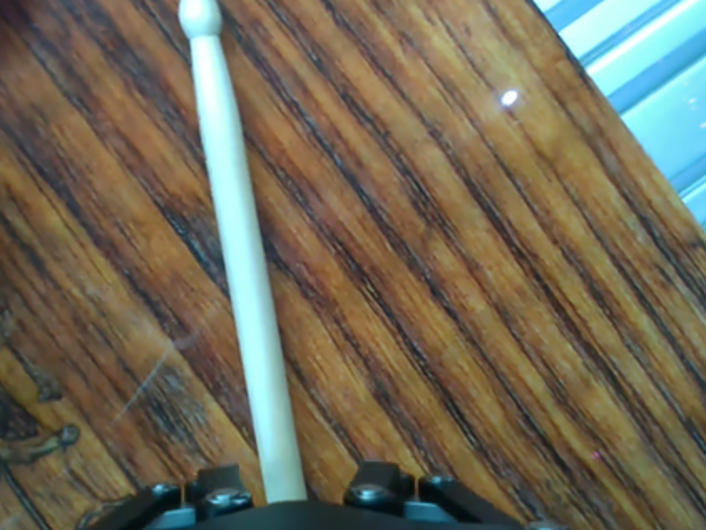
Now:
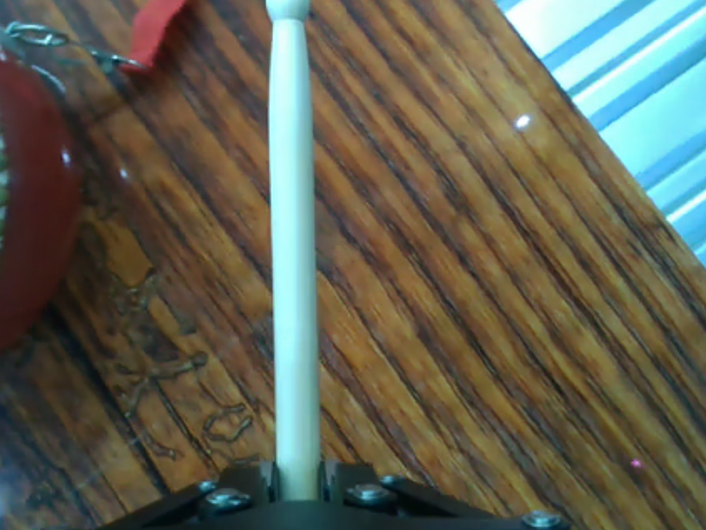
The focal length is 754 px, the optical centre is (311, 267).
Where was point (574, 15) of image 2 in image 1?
out of view
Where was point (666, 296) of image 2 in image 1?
[704, 338]
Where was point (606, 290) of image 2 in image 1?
[626, 330]
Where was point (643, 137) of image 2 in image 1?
[678, 124]
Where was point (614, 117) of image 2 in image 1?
[640, 96]
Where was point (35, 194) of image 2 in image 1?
out of view
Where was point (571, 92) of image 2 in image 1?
[584, 61]
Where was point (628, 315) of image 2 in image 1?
[654, 363]
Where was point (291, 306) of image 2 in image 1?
moved
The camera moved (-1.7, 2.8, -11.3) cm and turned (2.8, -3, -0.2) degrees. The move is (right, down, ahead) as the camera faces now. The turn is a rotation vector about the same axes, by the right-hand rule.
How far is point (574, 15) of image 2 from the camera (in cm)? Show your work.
Match in image 1: out of view, so can't triangulate
Estimated depth ≈ 40.0 cm
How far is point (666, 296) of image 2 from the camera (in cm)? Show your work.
Match in image 1: (704, 338)
Lens distortion: small
Corrected for the turn = (704, 338) rotated by (-2.8, 3, 0.2) degrees = (758, 380)
Shift in x = 758 - 666 = 92 px
Pixels from centre = 758 - 311 = 447 px
Depth = (focal length × move right - pixels from centre × move ahead) / shift = (754 × (-1.7) - 447 × (-11.3)) / 92 = (-1281.8 - (-5051.1)) / 92 = 3769.3 / 92 = 41.0 cm
